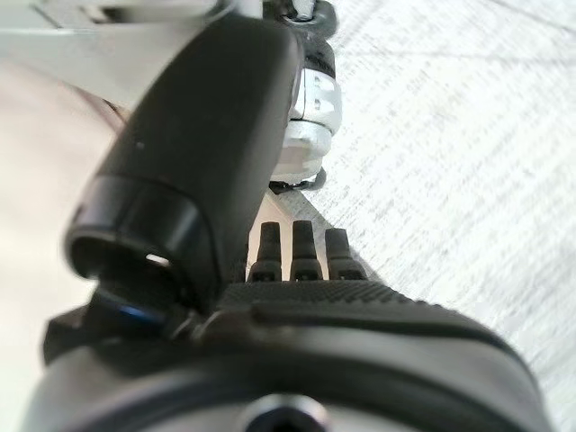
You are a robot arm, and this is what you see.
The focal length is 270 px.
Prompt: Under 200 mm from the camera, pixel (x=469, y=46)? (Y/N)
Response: N

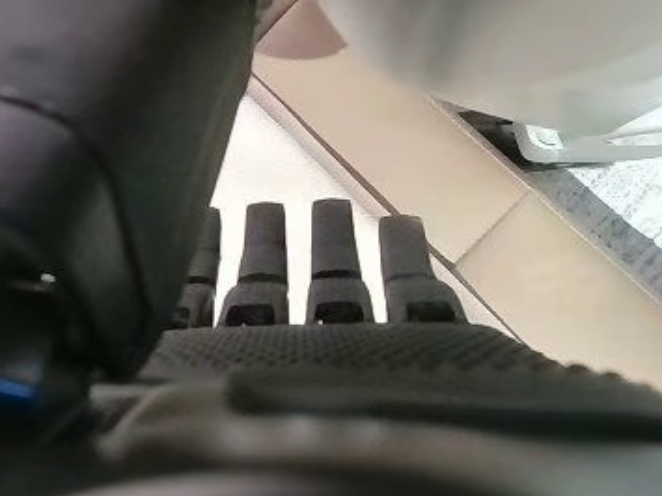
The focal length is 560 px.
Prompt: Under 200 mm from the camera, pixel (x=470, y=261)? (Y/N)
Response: N

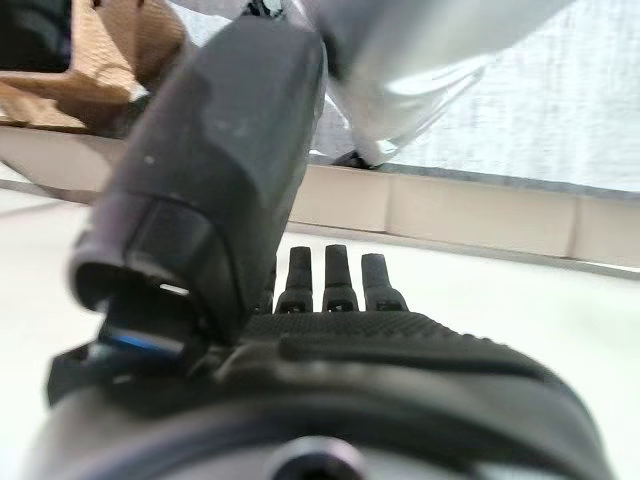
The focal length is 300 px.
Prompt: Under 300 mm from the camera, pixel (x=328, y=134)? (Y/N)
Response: N

